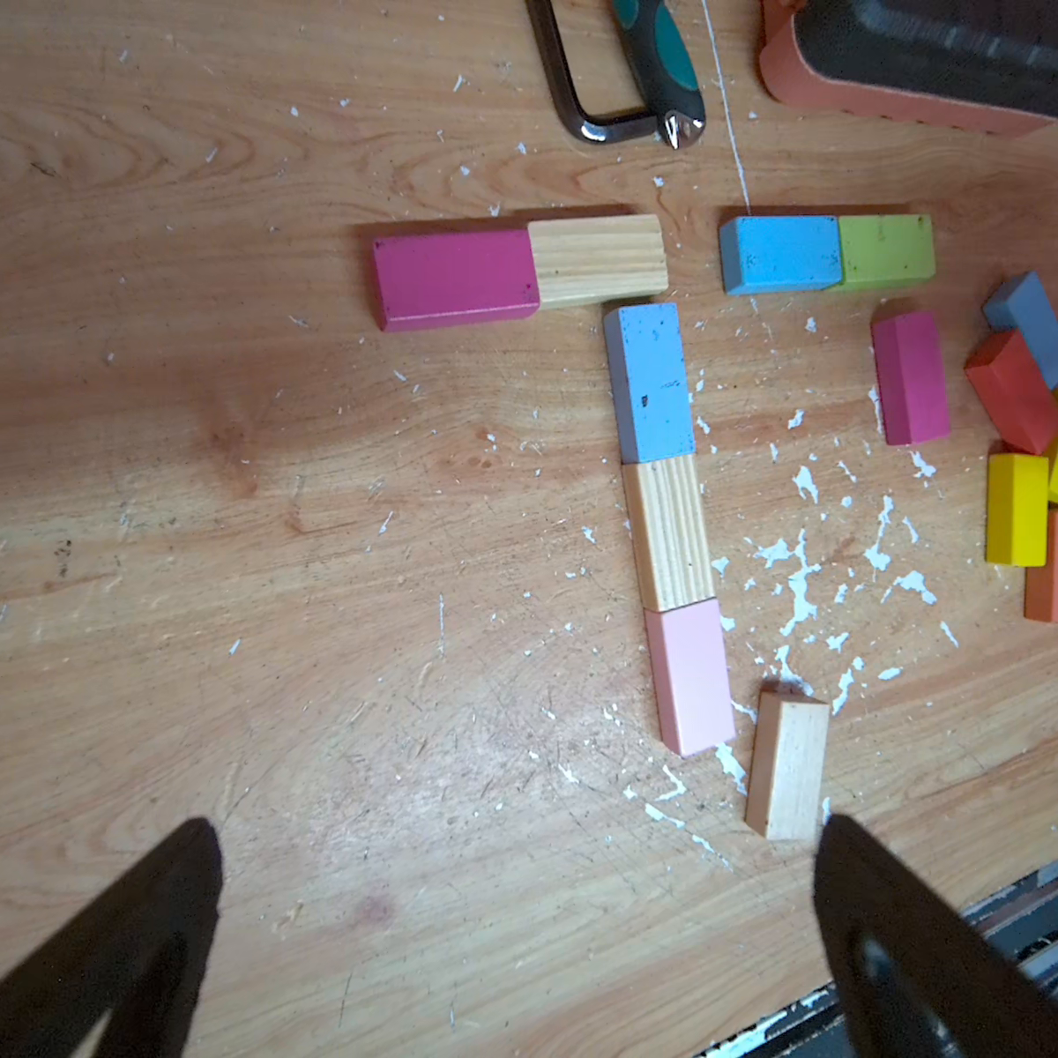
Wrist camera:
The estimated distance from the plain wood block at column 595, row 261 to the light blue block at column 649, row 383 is 5.1 cm.
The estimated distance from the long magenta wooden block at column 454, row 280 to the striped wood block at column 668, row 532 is 12.8 cm.
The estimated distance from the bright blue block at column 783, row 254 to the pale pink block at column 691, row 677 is 18.3 cm.
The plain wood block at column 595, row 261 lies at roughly 23.9 cm from the camera.
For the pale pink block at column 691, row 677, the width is 3.3 cm.
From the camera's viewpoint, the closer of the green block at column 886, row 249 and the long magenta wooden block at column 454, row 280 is the long magenta wooden block.
